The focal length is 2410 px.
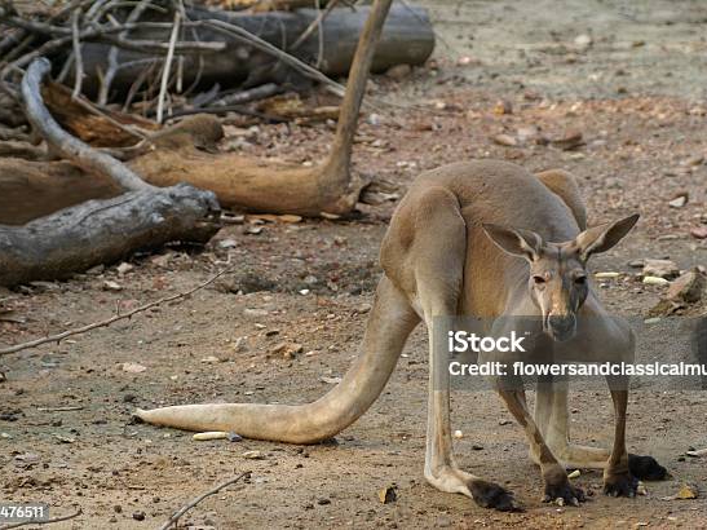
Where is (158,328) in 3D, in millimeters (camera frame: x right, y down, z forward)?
(-969, 318, 11967)

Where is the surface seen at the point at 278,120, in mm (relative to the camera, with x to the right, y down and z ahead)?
(-586, -1126, 18830)

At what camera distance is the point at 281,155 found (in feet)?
57.2

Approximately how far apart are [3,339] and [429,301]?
378 centimetres

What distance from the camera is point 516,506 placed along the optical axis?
7.65 metres

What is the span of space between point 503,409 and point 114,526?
2.79 m

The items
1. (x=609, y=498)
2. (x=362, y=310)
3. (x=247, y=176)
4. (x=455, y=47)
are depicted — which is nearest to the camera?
(x=609, y=498)

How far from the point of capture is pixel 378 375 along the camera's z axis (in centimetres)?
868

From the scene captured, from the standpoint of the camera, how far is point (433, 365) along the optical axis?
829 centimetres

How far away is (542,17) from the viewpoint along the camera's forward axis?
967 inches

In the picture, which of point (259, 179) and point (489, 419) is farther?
point (259, 179)

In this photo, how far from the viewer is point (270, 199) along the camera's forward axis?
48.6ft

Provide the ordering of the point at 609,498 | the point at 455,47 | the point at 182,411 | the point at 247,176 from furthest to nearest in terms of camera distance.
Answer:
the point at 455,47 → the point at 247,176 → the point at 182,411 → the point at 609,498

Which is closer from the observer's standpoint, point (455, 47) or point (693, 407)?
point (693, 407)

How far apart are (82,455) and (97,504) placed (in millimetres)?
1010

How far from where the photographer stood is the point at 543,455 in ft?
25.4

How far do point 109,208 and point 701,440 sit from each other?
17.1 ft

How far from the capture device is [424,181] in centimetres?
878

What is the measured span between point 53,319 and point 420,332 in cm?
185

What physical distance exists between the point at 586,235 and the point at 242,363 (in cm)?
396

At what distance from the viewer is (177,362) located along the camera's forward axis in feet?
36.6

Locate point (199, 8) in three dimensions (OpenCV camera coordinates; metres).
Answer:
(-1.16, -1.94, 18.21)

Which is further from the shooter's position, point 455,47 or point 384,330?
point 455,47
